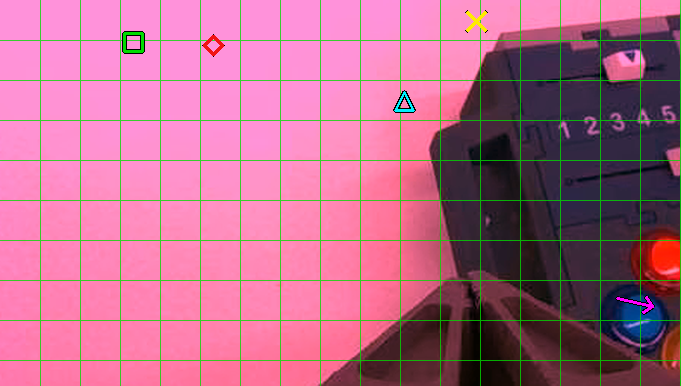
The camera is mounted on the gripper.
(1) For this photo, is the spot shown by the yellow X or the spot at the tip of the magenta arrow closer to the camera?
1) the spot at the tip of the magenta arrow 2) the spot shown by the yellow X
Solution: 1)
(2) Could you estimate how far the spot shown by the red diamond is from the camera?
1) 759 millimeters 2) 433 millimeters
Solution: 2)
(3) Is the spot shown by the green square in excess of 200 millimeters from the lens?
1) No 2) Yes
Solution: 2)
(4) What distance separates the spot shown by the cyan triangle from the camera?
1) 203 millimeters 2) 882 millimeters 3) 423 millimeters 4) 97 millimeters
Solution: 3)
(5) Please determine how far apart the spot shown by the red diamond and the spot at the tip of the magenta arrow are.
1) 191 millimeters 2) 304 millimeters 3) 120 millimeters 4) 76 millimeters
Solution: 2)
